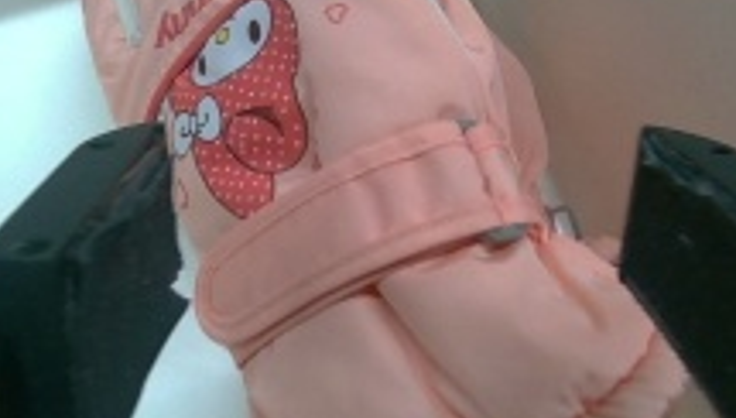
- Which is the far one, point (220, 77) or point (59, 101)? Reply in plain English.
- It would be point (59, 101).
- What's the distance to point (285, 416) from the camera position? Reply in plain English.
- I'd say 13.9 cm.
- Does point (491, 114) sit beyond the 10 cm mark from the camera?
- yes
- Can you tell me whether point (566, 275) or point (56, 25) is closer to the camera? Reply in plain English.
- Going with point (566, 275).
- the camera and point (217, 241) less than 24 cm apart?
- yes
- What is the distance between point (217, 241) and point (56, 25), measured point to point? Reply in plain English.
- It's about 14.4 cm.
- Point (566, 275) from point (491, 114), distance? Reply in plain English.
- ~3.5 cm
